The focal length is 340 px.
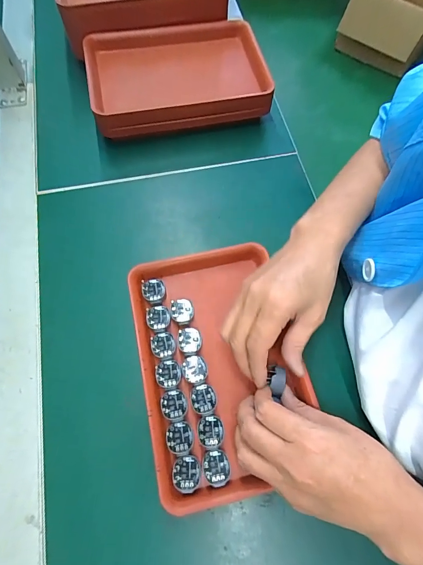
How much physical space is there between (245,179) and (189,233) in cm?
11.1

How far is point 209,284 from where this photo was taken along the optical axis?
37.9cm

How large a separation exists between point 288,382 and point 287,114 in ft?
4.941

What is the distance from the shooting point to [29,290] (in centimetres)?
37.7

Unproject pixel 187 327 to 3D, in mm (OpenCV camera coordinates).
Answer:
(-26, 48, 354)

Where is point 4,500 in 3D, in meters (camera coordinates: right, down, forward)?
(-0.183, 0.192, 0.296)

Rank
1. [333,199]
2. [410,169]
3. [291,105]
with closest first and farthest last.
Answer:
[410,169] < [333,199] < [291,105]

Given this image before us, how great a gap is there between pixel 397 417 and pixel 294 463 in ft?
0.332

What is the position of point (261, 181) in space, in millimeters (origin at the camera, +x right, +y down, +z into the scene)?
(67, -135, 447)

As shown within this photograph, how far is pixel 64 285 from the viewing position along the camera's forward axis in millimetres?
386

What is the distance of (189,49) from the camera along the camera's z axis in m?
0.500

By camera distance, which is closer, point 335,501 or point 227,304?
point 335,501

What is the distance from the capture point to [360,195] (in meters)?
0.326

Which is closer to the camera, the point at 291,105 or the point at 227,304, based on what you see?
the point at 227,304

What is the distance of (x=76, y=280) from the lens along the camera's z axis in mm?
391

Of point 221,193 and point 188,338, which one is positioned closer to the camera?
point 188,338

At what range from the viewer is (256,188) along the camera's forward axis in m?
0.442

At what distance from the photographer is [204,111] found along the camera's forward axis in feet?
1.442

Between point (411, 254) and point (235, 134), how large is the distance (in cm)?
31.5

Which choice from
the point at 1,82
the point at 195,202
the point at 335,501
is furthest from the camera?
the point at 1,82

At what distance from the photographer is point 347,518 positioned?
249 mm

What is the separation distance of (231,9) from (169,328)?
637 mm

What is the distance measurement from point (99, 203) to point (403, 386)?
38.2cm
